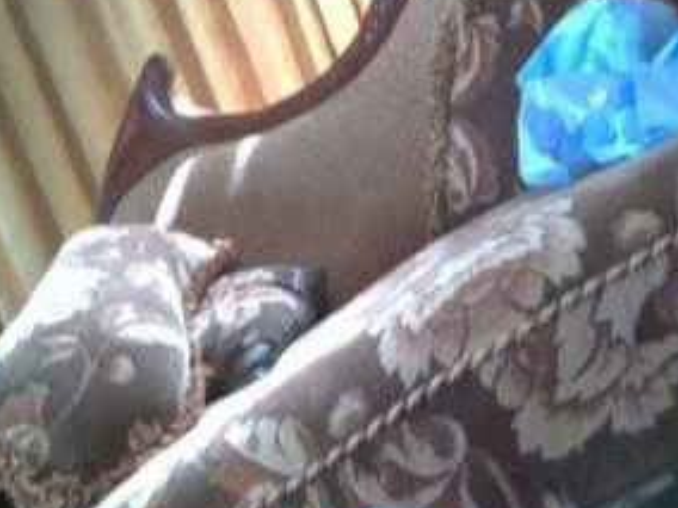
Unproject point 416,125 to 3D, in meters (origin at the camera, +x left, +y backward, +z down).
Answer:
(-0.162, -1.611, -0.198)

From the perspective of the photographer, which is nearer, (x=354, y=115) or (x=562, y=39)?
(x=562, y=39)

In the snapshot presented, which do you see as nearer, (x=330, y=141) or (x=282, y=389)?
(x=282, y=389)

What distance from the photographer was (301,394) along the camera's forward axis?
86.2 cm

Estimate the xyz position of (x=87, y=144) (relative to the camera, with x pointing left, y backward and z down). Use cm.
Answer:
(78.9, -253.9, -25.5)

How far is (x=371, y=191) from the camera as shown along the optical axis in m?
1.618

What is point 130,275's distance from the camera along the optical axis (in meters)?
1.331

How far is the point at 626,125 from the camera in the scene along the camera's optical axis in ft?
3.282

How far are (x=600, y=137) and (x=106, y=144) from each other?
1826 mm

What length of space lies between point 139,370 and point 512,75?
70.4cm

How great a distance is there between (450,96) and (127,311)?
23.88 inches

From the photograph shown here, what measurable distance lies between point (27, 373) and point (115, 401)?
120 mm

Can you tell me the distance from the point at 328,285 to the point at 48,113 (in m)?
1.332

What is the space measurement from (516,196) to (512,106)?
0.404ft

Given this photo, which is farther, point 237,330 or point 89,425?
point 237,330

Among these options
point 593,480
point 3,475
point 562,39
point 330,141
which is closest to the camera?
point 593,480

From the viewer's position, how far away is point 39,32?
98.10 inches

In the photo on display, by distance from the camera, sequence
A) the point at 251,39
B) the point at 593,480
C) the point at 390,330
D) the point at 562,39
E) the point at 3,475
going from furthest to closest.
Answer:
the point at 251,39 → the point at 562,39 → the point at 3,475 → the point at 390,330 → the point at 593,480

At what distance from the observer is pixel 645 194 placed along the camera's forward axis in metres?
0.778

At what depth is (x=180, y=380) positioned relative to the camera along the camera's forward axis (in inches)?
45.76

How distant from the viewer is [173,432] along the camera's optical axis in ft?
3.567

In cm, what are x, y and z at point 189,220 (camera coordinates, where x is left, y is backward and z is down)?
(32.1, -172.8, -5.2)

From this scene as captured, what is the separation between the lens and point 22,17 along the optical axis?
2.488m
